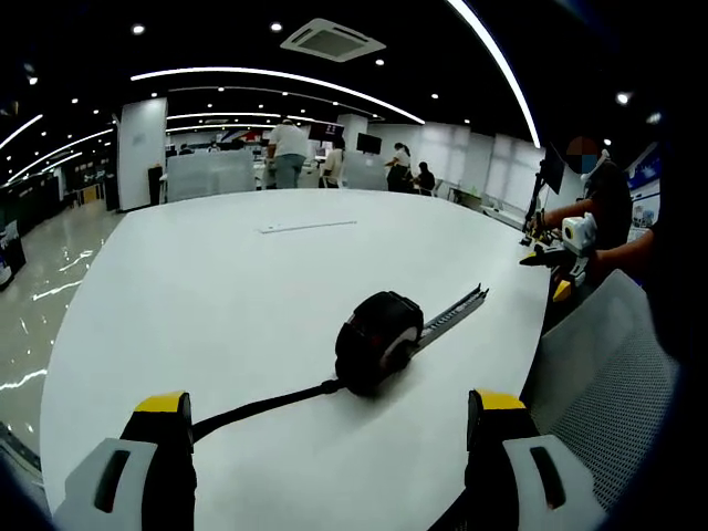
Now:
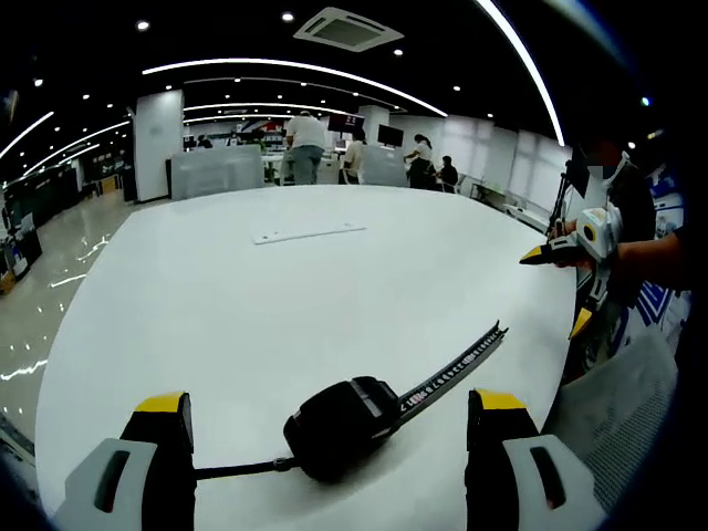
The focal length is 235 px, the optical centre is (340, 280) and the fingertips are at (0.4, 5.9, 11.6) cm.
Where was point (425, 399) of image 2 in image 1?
[429, 334]
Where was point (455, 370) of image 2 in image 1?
[450, 314]
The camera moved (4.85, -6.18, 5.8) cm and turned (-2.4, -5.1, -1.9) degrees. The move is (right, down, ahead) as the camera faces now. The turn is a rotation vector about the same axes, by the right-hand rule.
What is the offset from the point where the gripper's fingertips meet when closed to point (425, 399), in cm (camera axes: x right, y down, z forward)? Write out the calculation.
Same point in image 1: (429, 334)
Lens distortion: too large to triangulate
Depth ≈ 20.9 cm
Right of the camera ≈ 8.7 cm
Down from the camera ≈ 12.3 cm
Offset = (right, down, depth) - fingertips = (8.7, 12.3, 20.9) - (0.4, 5.9, 11.6) = (8.3, 6.4, 9.3) cm
Between the fingers? no
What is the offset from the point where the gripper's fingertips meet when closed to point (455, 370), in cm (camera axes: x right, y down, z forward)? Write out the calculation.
Same point in image 1: (450, 314)
Lens distortion: too large to triangulate
Depth ≈ 24.8 cm
Right of the camera ≈ 14.0 cm
Down from the camera ≈ 11.0 cm
Offset = (right, down, depth) - fingertips = (14.0, 11.0, 24.8) - (0.4, 5.9, 11.6) = (13.6, 5.1, 13.2) cm
Between the fingers? no
